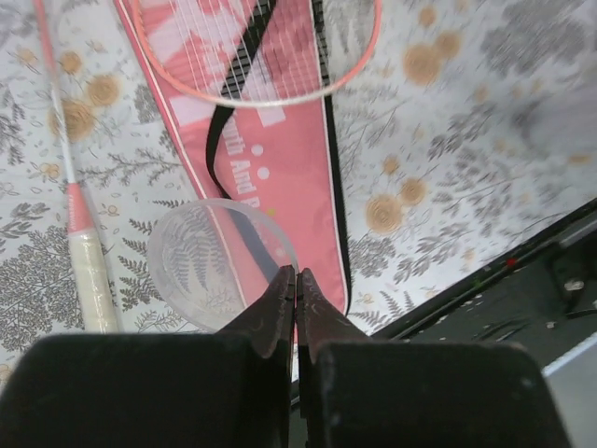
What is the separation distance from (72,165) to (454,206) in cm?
39.3

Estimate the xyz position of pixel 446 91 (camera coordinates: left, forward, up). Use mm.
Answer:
(-165, 406, 153)

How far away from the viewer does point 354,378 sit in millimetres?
32

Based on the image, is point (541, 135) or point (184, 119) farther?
point (541, 135)

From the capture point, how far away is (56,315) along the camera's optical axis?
0.343m

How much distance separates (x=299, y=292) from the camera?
0.112 meters

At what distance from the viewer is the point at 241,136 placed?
35.8 cm

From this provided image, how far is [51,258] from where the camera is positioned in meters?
0.343

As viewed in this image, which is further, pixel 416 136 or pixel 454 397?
pixel 416 136

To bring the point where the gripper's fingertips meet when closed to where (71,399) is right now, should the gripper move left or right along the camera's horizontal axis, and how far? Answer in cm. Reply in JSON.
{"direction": "left", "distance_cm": 1.7}

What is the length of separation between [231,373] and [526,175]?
480mm

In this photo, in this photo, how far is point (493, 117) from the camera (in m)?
0.415

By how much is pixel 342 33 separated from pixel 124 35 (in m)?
0.222

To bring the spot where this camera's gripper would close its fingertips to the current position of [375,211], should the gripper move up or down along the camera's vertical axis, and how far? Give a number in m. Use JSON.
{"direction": "up", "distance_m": 0.037}

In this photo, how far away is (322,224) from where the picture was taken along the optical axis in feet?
1.212

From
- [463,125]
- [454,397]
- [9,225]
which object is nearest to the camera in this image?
[454,397]

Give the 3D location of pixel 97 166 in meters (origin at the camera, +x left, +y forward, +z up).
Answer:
(0.196, 0.349, 0.059)

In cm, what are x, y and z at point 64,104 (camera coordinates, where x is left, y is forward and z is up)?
(22.5, 34.5, 11.8)

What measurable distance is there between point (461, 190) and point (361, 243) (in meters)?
0.131

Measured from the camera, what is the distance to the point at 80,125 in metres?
0.347

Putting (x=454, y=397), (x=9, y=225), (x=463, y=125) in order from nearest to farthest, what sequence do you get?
1. (x=454, y=397)
2. (x=9, y=225)
3. (x=463, y=125)

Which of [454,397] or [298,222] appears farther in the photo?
[298,222]

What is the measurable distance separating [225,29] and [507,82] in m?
0.323

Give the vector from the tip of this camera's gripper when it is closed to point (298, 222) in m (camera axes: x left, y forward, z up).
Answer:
(0.000, 0.217, 0.024)

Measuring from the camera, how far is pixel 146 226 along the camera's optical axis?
14.04 inches

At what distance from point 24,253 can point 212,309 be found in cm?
28.1

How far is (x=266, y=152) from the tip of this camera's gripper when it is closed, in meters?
0.233
